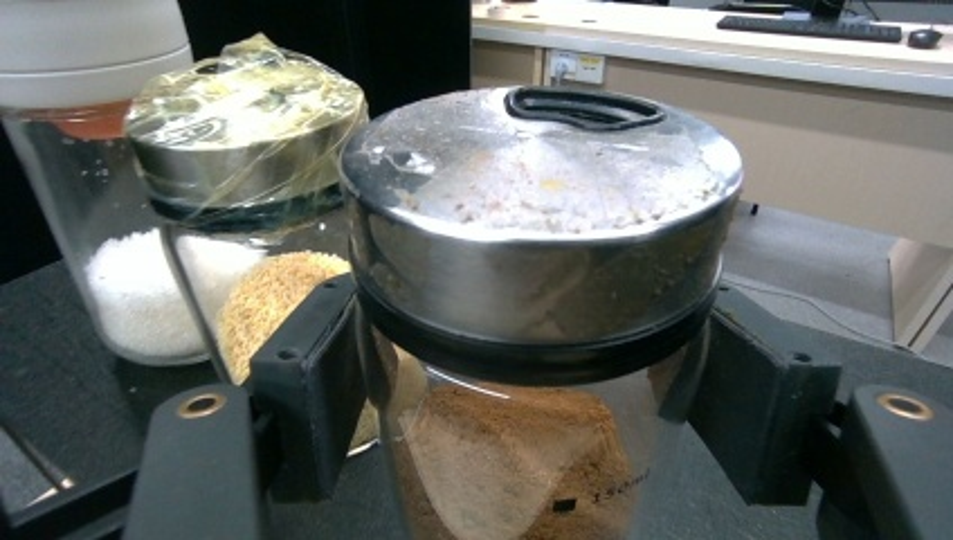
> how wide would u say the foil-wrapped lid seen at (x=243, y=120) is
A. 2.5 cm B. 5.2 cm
B.
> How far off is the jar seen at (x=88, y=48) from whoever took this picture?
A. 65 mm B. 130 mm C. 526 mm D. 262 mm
B.
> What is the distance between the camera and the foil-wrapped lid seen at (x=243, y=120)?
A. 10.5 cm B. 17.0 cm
A.
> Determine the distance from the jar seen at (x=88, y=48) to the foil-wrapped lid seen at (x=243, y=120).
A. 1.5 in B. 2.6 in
B.
